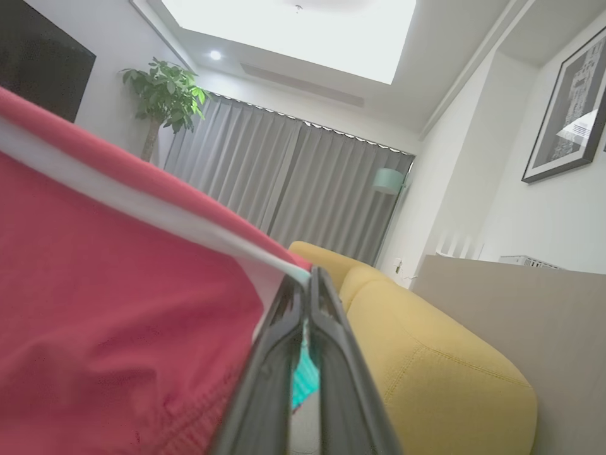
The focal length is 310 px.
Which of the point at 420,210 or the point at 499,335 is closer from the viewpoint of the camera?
the point at 499,335

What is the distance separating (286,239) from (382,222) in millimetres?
1233

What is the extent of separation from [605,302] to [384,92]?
323.4 cm

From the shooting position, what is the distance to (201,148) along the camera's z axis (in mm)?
4189

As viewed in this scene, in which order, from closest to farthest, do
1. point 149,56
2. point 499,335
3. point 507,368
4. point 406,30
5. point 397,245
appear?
point 507,368, point 499,335, point 406,30, point 397,245, point 149,56

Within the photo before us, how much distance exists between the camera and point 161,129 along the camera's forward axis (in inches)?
147.50

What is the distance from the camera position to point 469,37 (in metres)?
2.222

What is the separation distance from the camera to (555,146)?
1.350m

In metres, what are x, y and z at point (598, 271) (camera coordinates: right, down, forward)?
(0.893, 0.130, 0.898)

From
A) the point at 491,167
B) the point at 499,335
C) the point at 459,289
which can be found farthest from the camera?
the point at 491,167

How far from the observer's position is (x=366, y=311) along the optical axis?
110.8 cm

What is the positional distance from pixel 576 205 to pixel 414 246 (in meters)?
1.101

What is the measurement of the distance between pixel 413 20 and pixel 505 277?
2.144m

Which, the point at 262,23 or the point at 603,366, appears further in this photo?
the point at 262,23

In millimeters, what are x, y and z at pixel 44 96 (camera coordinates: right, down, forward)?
(-1948, -989, 2352)

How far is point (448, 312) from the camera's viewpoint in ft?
3.940

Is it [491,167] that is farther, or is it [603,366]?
[491,167]

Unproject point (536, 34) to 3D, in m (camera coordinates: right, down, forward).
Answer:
(1.250, -1.032, 1.680)

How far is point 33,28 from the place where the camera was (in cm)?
215.0

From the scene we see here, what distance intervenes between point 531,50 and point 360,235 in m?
2.474

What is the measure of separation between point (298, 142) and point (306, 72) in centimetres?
82.2

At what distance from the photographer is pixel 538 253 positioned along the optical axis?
4.035 ft

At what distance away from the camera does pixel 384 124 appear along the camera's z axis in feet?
13.065
